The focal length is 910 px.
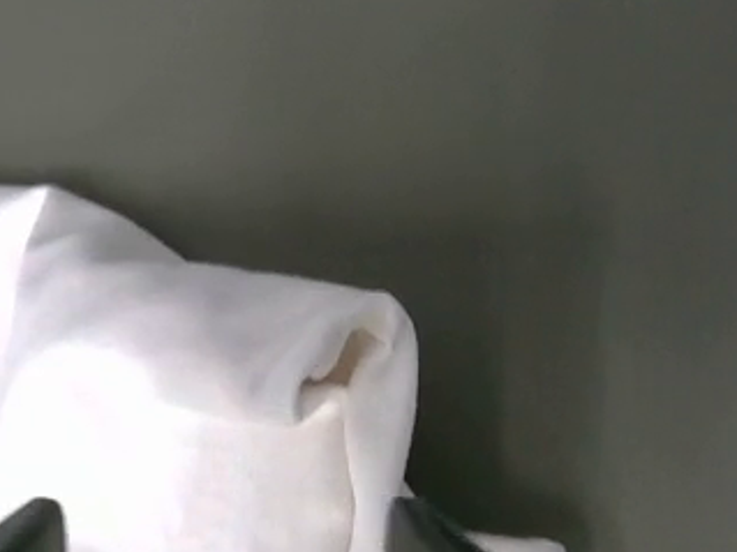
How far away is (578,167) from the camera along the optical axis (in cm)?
20.3

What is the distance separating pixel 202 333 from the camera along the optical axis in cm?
19.3

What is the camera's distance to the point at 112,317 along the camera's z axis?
20.3 cm

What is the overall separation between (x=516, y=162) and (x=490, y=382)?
50mm

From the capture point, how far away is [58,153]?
270 mm

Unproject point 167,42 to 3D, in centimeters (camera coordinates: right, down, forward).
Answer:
(-5.5, -6.3, 24.8)

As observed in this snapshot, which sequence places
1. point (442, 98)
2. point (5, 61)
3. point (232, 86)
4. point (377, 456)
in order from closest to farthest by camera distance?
1. point (377, 456)
2. point (442, 98)
3. point (232, 86)
4. point (5, 61)

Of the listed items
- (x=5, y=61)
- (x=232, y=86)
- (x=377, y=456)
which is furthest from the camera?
(x=5, y=61)

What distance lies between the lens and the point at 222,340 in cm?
19.0

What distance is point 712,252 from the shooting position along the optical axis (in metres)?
0.193

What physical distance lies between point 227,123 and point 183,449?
9.1 centimetres

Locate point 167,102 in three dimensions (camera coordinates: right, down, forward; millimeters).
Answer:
(-55, -47, 250)

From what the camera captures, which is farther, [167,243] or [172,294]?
[167,243]

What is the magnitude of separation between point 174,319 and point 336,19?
8.3 centimetres

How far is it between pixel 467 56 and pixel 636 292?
0.208 feet

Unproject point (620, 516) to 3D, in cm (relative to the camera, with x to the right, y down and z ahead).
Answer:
(5.5, 5.3, 20.4)

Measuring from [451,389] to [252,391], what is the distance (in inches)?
2.23

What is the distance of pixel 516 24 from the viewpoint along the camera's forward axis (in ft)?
0.678

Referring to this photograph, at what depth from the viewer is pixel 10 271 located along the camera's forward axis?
26.0 centimetres

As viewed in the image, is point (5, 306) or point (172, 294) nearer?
point (172, 294)

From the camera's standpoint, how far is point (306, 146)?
0.232 m

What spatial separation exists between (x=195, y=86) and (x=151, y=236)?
42 mm

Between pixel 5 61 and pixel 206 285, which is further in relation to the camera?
pixel 5 61
